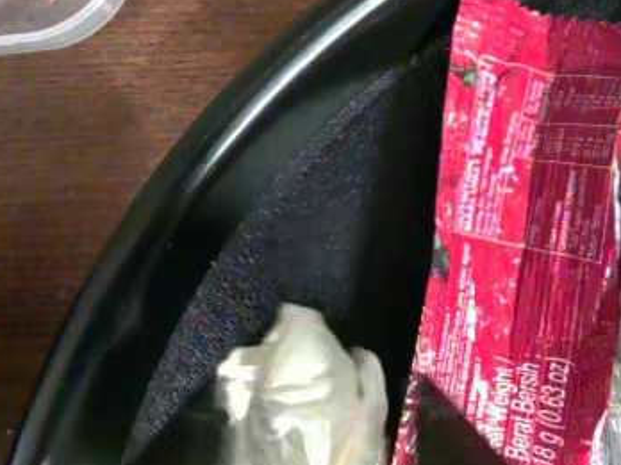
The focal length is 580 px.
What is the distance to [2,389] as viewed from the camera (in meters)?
0.14

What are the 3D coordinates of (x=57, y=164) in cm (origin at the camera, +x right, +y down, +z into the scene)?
(-6.0, -1.6, 13.7)

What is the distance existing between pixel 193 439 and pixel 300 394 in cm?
2.6

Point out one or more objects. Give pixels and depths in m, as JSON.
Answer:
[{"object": "round black tray", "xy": [134, 298], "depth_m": 0.117}, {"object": "crumpled white tissue", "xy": [295, 398], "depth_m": 0.099}]

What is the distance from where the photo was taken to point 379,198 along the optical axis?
5.09 inches

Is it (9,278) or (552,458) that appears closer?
(552,458)

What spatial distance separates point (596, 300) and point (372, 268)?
46 mm

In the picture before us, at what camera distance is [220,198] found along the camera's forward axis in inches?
4.72

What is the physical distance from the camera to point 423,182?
0.13 m

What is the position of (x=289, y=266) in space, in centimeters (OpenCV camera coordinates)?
(-0.4, 0.7, 13.0)

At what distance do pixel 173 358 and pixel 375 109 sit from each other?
0.07 meters

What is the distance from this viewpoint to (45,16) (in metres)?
0.14

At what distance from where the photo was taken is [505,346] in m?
0.12

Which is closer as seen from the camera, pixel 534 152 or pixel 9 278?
pixel 534 152

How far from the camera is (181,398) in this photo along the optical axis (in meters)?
0.13

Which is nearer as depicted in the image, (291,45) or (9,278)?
(291,45)

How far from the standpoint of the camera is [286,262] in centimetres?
13.0
